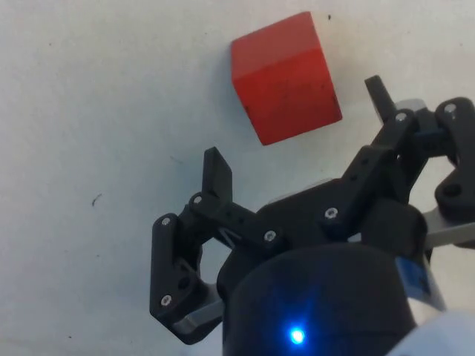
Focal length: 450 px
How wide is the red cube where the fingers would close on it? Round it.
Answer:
Approximately 5 cm.
